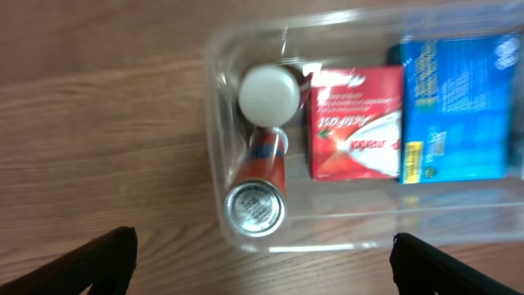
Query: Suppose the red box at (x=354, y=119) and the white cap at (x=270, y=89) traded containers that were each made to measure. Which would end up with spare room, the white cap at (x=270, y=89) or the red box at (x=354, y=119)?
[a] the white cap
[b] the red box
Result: a
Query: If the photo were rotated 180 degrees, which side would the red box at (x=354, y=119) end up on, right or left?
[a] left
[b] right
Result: a
